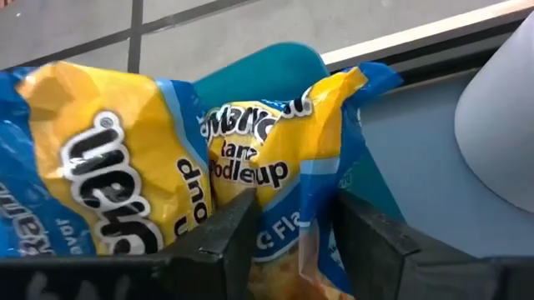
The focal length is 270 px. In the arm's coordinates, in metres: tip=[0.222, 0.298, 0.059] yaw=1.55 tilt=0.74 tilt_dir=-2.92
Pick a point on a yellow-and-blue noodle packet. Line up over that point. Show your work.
Yellow-and-blue noodle packet: pixel (104, 180)
Spot straight below the gripper: (294, 199)
Gap right in the image ≈ -0.040 m
Gap up in the image ≈ -0.004 m
Image right, in the arm's axes = (cos(yaw), sin(yaw)) = (cos(1.55), sin(1.55)) = (0.021, 1.000)
Image up, in the arm's axes = (-sin(yaw), cos(yaw)) = (-1.000, 0.021)
Move = gap right × image right + gap up × image up = -0.040 × (0.021, 1.000) + (-0.004) × (-1.000, 0.021) = (0.003, -0.040) m
Target = tip + move = (0.222, 0.298) + (0.003, -0.040) = (0.225, 0.258) m
Length of the move = √(0.003² + (-0.040)²) = 0.040 m
Lined up before the move (within 0.02 m)? 0.040 ≥ 0.02, so no
